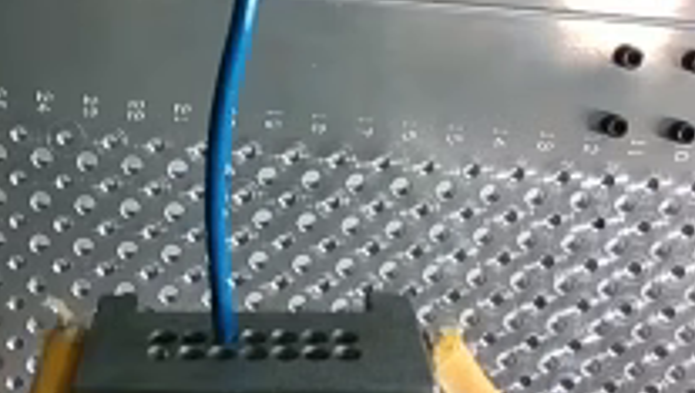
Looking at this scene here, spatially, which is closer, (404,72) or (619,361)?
(404,72)

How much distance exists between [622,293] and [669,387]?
2.18 inches

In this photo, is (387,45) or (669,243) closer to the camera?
(387,45)

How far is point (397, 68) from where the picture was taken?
1.443ft

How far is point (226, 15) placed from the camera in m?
0.425

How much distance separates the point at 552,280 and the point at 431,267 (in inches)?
2.19

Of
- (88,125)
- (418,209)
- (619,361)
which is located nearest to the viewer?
(88,125)

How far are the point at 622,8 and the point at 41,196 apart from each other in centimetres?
26.2

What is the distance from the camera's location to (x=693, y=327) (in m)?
0.490

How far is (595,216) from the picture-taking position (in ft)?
1.539

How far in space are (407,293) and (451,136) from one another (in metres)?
0.077

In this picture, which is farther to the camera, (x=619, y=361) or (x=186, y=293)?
(x=619, y=361)

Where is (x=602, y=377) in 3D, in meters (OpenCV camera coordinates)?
(0.120, 0.086, 0.493)

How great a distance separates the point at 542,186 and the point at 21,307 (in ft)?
0.795

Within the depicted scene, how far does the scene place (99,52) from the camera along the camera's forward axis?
423 millimetres

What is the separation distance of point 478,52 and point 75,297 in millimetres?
210

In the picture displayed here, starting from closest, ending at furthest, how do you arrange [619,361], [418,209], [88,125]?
[88,125], [418,209], [619,361]

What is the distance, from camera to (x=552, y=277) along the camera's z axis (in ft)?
1.560

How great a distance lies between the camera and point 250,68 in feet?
1.419

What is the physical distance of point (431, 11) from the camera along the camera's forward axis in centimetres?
43.5

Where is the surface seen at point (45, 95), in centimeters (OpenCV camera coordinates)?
(-13.0, -4.4, 42.6)

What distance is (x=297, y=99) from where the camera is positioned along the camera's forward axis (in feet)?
1.440

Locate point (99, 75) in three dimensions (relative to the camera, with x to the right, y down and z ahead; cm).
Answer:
(-10.6, -5.2, 42.6)
